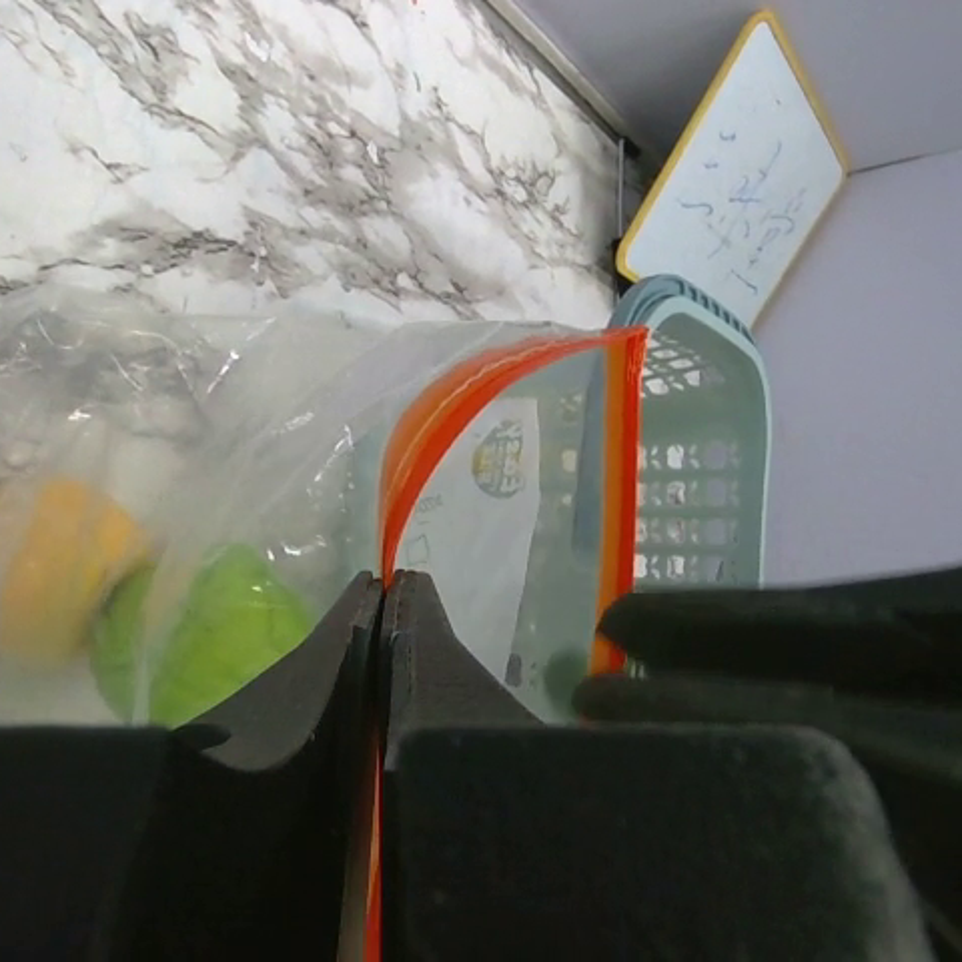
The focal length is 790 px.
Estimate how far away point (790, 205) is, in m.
0.75
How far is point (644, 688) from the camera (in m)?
0.15
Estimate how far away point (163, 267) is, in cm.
34.0
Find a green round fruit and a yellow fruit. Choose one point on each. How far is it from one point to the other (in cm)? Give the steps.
Green round fruit: pixel (243, 620), depth ~ 25.6 cm
Yellow fruit: pixel (83, 542), depth ~ 29.8 cm
Offset in the image plane ~ 7.5 cm
Depth offset = 29.8 - 25.6 = 4.2 cm
Straight-line distance = sqrt(offset in the image plane**2 + depth offset**2) = sqrt(7.5**2 + 4.2**2) = 8.6 cm
